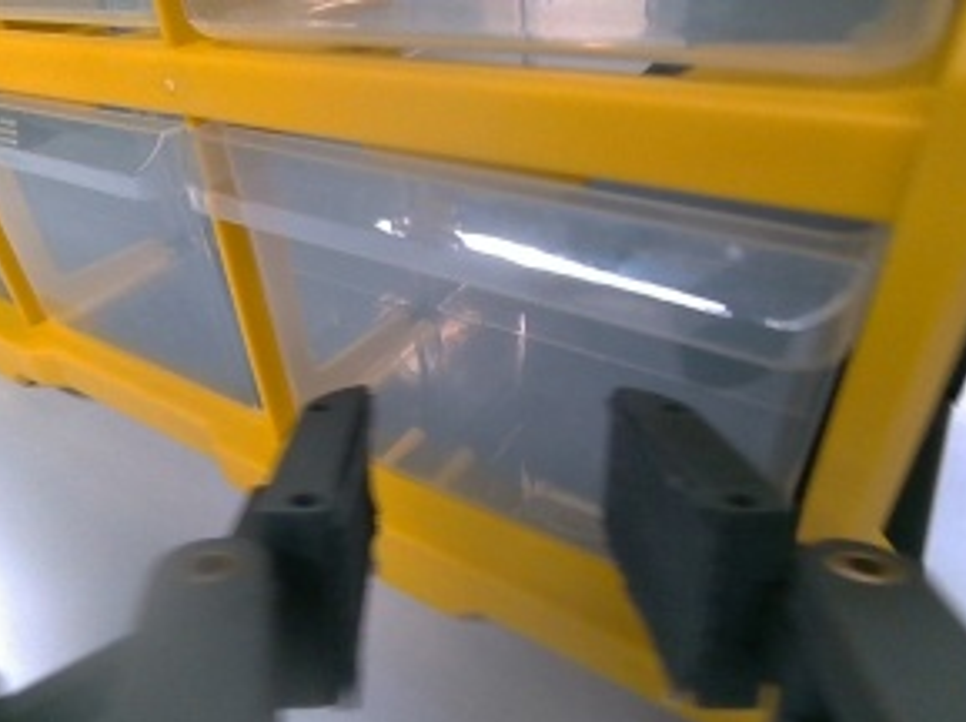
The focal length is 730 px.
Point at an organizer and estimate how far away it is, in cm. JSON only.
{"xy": [85, 175], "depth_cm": 15.6}
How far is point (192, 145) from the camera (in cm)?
13.8
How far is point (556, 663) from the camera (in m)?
0.159
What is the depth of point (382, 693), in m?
0.157
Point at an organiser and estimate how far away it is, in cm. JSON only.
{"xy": [389, 228], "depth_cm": 12.2}
